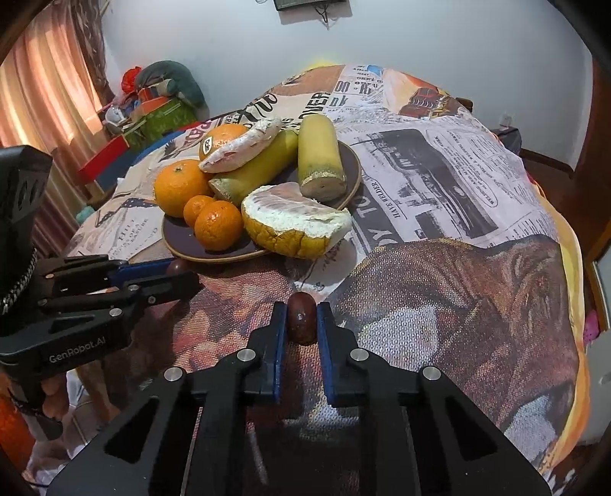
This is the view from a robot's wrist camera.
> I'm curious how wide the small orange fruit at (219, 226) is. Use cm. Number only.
3.6
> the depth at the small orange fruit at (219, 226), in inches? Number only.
6.0
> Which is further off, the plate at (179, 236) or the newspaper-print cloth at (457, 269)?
plate
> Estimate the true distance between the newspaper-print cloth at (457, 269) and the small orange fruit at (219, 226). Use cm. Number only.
16.3
